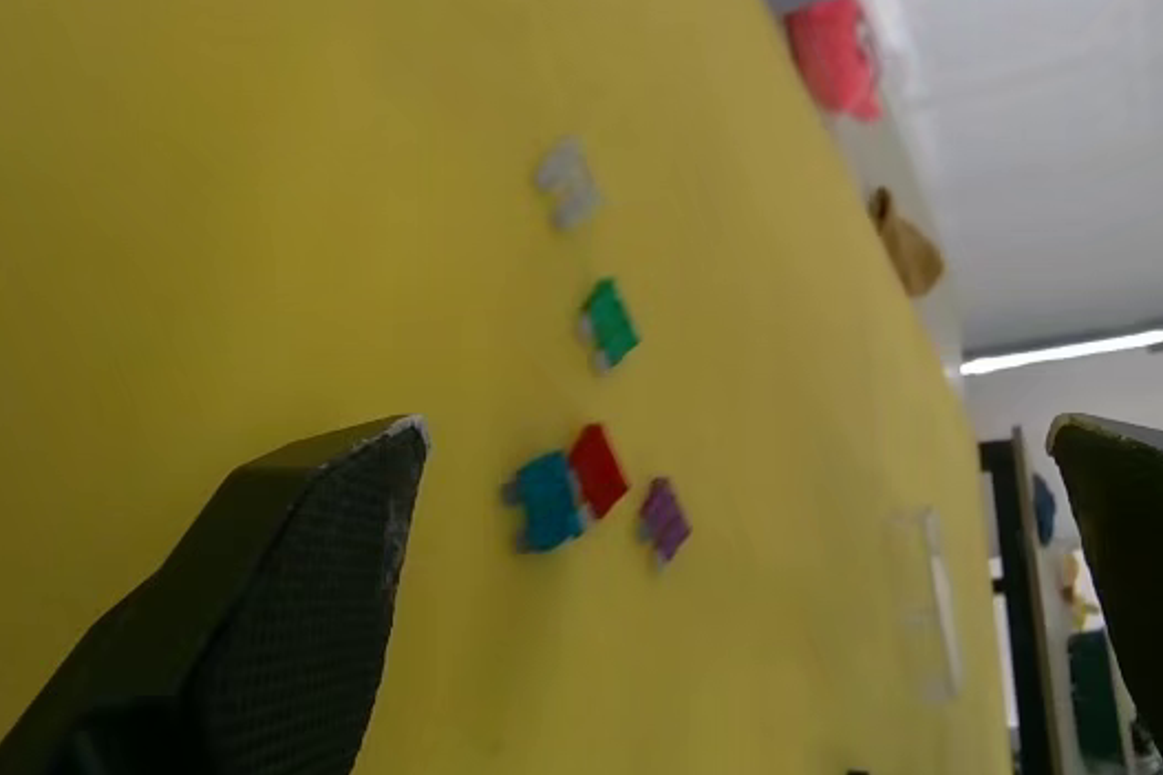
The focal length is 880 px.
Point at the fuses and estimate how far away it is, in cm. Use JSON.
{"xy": [594, 478], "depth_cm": 19.3}
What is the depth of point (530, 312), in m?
0.19
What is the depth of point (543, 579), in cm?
17.4
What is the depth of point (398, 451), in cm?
8.8
